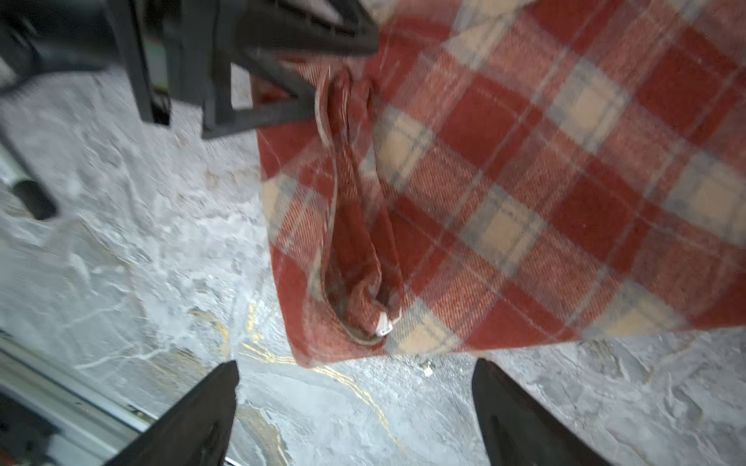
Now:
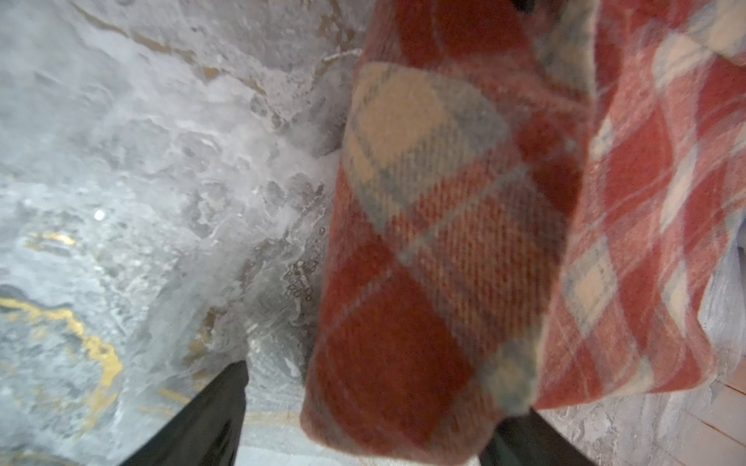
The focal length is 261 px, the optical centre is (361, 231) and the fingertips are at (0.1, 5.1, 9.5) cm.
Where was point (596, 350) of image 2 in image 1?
[531, 284]
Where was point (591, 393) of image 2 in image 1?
[546, 327]
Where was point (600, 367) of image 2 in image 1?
[542, 299]
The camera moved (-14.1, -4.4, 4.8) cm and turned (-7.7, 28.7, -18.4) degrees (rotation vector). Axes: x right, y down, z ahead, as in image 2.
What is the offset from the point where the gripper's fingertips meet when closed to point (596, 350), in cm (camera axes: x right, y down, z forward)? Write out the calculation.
Match in image 1: (531, 284)
Lens distortion: small
Corrected for the turn = (531, 284) rotated by (7.7, -28.7, 18.4) degrees = (366, 266)
Parallax in x = 366 - 596 = -230 px
Pixels from centre = 366 - 361 = 5 px
Depth = (focal length · move right - pixels from centre · move ahead) / parallax = (261 · (-14.1) - 5 · 4.8) / (-230) = (-3680.1 - 24) / (-230) = -3704.1 / (-230) = 16.1 cm
Right of the camera ≈ 14.6 cm
Down from the camera ≈ 6.9 cm
Offset = (right, down, depth) - fingertips = (14.6, 6.9, 16.1) - (0.1, 5.1, 9.5) = (14.5, 1.8, 6.6) cm
Between the fingers? no
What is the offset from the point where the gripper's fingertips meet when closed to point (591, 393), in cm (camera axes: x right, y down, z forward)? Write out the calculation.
Match in image 1: (546, 327)
Lens distortion: small
Corrected for the turn = (546, 327) rotated by (7.7, -28.7, 18.4) degrees = (364, 301)
Parallax in x = 364 - 591 = -227 px
Pixels from centre = 364 - 361 = 3 px
Depth = (focal length · move right - pixels from centre · move ahead) / parallax = (261 · (-14.1) - 3 · 4.8) / (-227) = (-3680.1 - 14.4) / (-227) = -3694.5 / (-227) = 16.3 cm
Right of the camera ≈ 14.4 cm
Down from the camera ≈ 9.5 cm
Offset = (right, down, depth) - fingertips = (14.4, 9.5, 16.3) - (0.1, 5.1, 9.5) = (14.3, 4.4, 6.8) cm
Between the fingers? no
